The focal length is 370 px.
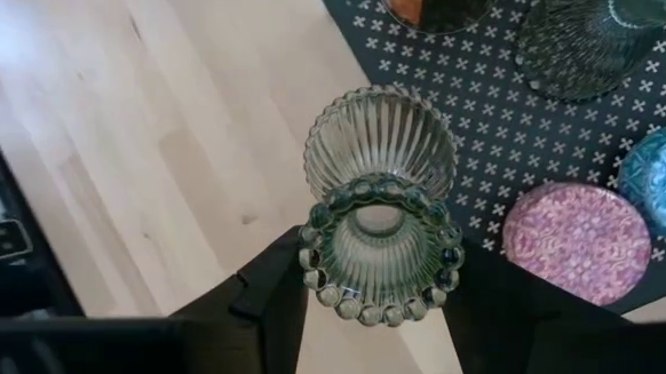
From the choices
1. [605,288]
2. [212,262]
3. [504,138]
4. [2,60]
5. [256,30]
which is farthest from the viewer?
[2,60]

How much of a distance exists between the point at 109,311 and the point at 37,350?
1.608 feet

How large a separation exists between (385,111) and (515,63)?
12.9 cm

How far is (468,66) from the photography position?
0.223 m

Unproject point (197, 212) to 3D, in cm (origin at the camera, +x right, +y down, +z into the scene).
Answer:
(-14.9, 2.8, 41.2)

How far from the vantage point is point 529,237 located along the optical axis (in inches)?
7.34

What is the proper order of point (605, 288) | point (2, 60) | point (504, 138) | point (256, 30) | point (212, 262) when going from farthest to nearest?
point (2, 60) → point (212, 262) → point (256, 30) → point (504, 138) → point (605, 288)

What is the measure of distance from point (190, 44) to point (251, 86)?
8.4 cm

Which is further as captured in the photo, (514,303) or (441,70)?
(441,70)

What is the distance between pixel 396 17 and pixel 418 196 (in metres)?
0.177

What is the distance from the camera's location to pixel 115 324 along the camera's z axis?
38mm

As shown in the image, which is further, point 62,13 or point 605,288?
point 62,13

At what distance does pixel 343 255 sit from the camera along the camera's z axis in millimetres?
96

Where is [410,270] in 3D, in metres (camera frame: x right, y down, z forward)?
(0.020, 0.021, 0.094)

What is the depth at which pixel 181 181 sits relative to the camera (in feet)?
1.355

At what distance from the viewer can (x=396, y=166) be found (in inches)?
4.78

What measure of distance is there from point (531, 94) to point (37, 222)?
544 mm

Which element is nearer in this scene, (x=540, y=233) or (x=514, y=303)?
(x=514, y=303)

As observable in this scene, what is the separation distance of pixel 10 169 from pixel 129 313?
0.232m

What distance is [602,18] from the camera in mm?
160

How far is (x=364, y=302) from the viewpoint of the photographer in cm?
9.2

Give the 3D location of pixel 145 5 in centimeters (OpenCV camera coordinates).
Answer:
(-20.6, -20.1, 40.7)

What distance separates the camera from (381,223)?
0.097 meters
